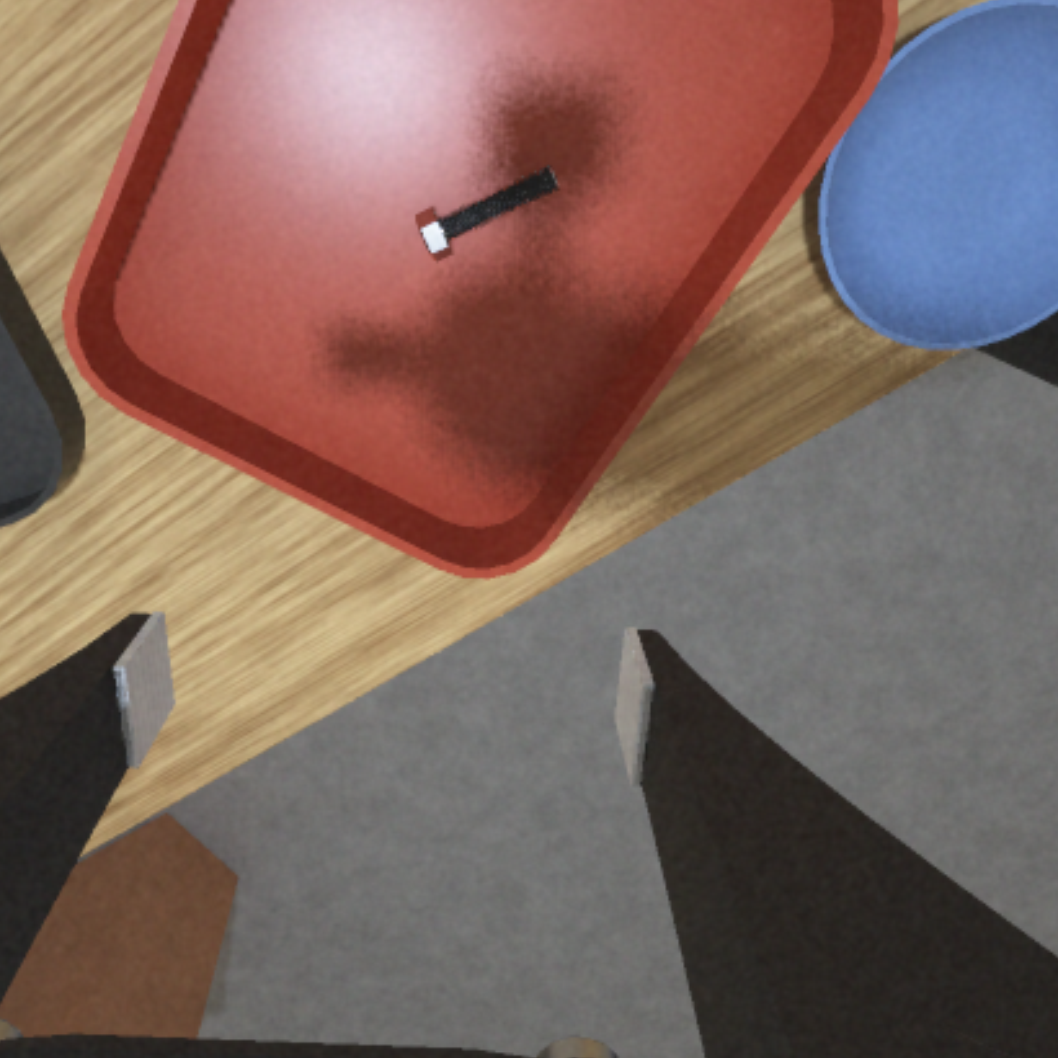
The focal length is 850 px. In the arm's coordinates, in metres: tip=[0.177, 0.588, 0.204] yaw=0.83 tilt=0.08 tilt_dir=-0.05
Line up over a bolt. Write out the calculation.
Bolt: at (481, 210)
Spot straight below the gripper: (425, 274)
Error right in the picture ≈ 0.024 m
Error up in the picture ≈ 0.030 m
Picture right, in the arm's axes = (cos(yaw), sin(yaw)) = (cos(0.83), sin(0.83)) = (0.675, 0.738)
Picture up, in the arm's axes = (-sin(yaw), cos(yaw)) = (-0.738, 0.675)
Move = error right × picture right + error up × picture up = 0.024 × (0.675, 0.738) + 0.030 × (-0.738, 0.675) = (-0.006, 0.038) m
Goal = tip + move = (0.177, 0.588) + (-0.006, 0.038) = (0.171, 0.626) m
Length of the move = √((-0.006)² + 0.038²) = 0.038 m
Lined up before moving (within 0.02 m)? 0.038 ≥ 0.02, so no
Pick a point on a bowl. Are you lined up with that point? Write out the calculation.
Bowl: at (989, 171)
Spot straight below the gripper: (425, 274)
Error right in the picture ≈ 0.244 m
Error up in the picture ≈ 0.049 m
Picture right, in the arm's axes = (cos(yaw), sin(yaw)) = (cos(0.83), sin(0.83)) = (0.675, 0.738)
Picture up, in the arm's axes = (-sin(yaw), cos(yaw)) = (-0.738, 0.675)
Move = error right × picture right + error up × picture up = 0.244 × (0.675, 0.738) + 0.049 × (-0.738, 0.675) = (0.129, 0.213) m
Goal = tip + move = (0.177, 0.588) + (0.129, 0.213) = (0.306, 0.801) m
Length of the move = √(0.129² + 0.213²) = 0.249 m
Lined up (within 0.02 m)? 0.249 ≥ 0.02, so no
